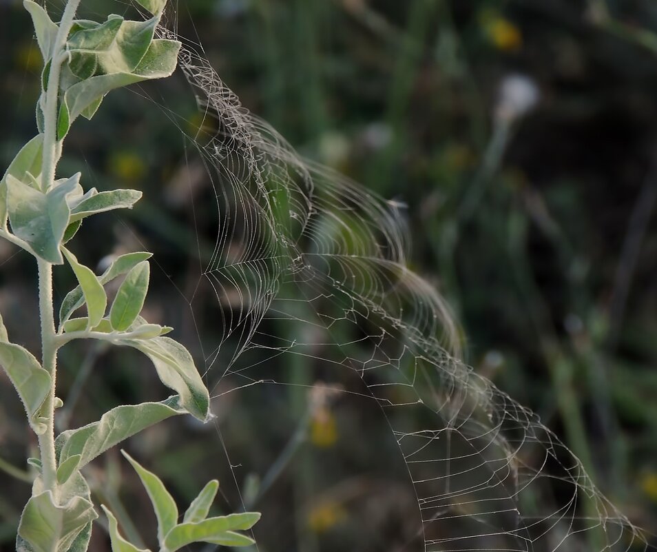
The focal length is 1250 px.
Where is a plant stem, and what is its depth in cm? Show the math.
Position in the image: (52, 371)
Edge pixels: (46, 261), (50, 488)
Apparent span = sqrt((50 - 46)^2 + (488 - 261)^2) = 227 px
Physical span ≈ 6.1 cm
Depth = focal length * physical span / apparent span = 1250 * 6.1 / 227 = 33.6 cm
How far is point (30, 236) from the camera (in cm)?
31.6
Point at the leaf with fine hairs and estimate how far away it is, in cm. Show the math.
Position in the image: (113, 428)
Edge pixels: (58, 453), (179, 401)
Apparent span = sqrt((179 - 58)^2 + (453 - 401)^2) = 132 px
Physical span ≈ 3.7 cm
Depth = focal length * physical span / apparent span = 1250 * 3.7 / 132 = 35.0 cm
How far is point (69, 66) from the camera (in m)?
0.33
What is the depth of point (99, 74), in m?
0.34
